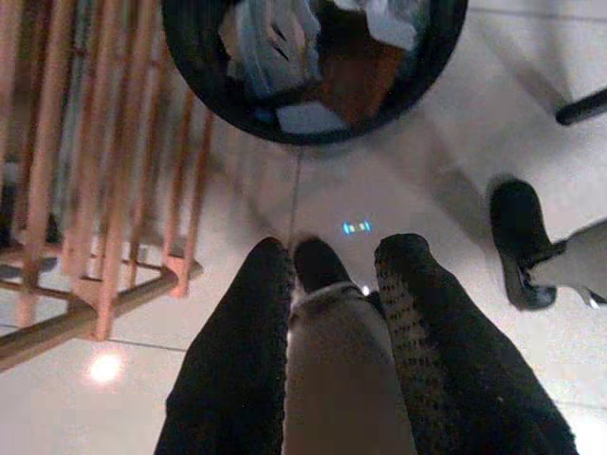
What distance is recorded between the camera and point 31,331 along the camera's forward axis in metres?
0.28

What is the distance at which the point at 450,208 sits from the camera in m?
0.60

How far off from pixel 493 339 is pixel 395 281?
0.086 ft

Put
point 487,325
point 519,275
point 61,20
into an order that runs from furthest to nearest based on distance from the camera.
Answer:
point 519,275 → point 61,20 → point 487,325

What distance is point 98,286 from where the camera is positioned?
1.094 feet

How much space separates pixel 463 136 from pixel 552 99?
0.14m

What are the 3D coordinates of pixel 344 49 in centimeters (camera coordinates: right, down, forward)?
(3.7, -18.0, 39.1)

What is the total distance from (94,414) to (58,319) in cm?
46.0

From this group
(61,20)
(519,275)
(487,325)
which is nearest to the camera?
(487,325)

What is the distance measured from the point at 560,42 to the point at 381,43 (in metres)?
0.40

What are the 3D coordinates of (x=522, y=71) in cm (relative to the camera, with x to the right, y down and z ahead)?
(32.4, -23.7, 58.4)

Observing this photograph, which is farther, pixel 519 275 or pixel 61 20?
pixel 519 275

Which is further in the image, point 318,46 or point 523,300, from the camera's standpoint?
point 523,300

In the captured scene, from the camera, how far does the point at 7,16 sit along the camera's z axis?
322mm

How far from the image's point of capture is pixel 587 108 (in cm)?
52.5

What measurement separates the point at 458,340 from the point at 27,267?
0.39 meters

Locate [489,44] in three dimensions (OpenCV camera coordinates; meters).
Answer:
(0.276, -0.279, 0.585)

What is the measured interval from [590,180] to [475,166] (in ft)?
0.57

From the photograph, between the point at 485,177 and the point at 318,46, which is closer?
the point at 318,46

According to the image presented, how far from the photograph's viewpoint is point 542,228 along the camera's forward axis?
21.94 inches

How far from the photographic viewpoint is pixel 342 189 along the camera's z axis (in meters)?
0.61

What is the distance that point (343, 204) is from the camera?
0.61m

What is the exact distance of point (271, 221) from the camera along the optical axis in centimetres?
61.6
